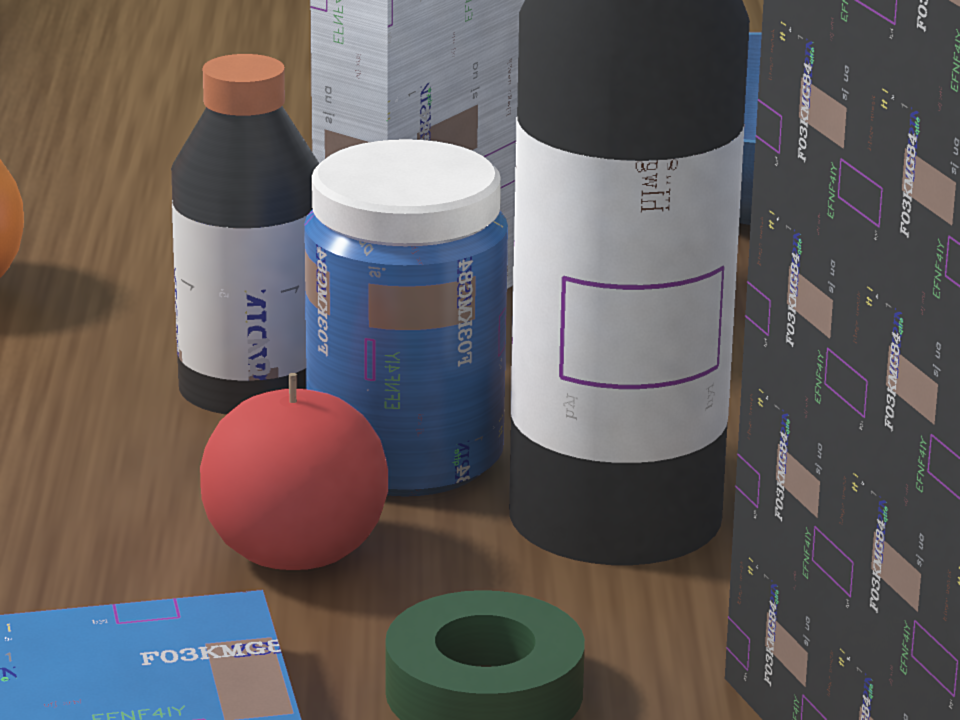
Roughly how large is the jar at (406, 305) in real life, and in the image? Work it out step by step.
Actual size: about 12.8 cm
Endpoints: (406, 140), (406, 495)
Apparent size = 495 - 140 = 355 px
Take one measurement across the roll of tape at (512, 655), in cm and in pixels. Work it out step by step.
Actual size: about 6.2 cm
Endpoints: (385, 655), (583, 655)
Apparent size = 583 - 385 = 198 px
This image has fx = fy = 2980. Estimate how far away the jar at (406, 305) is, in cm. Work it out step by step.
Distance = focal length * actual size / apparent size = 2980 * 12.8 / 355 = 107.4 cm
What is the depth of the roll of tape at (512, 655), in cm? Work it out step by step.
Distance = focal length * actual size / apparent size = 2980 * 6.2 / 198 = 93.3 cm
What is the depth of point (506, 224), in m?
1.057
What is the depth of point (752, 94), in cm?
136.6
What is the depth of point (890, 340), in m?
0.822
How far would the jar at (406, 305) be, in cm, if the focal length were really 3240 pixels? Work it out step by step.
Distance = focal length * actual size / apparent size = 3240 * 12.8 / 355 = 116.8 cm
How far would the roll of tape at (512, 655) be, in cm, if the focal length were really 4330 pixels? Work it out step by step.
Distance = focal length * actual size / apparent size = 4330 * 6.2 / 198 = 135.6 cm
